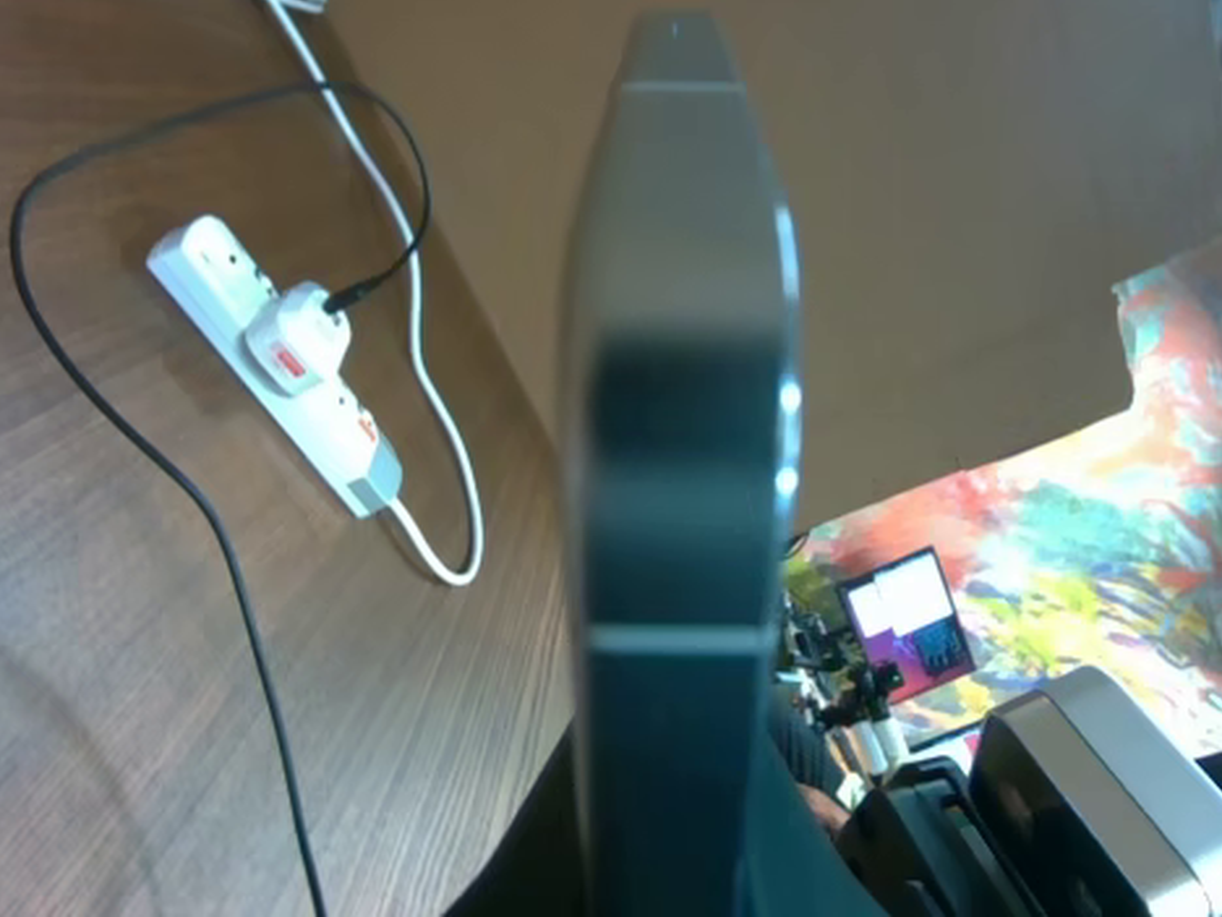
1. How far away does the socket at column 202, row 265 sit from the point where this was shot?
18.0 in.
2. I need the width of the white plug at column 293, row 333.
2.0 in.
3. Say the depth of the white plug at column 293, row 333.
18.6 in.
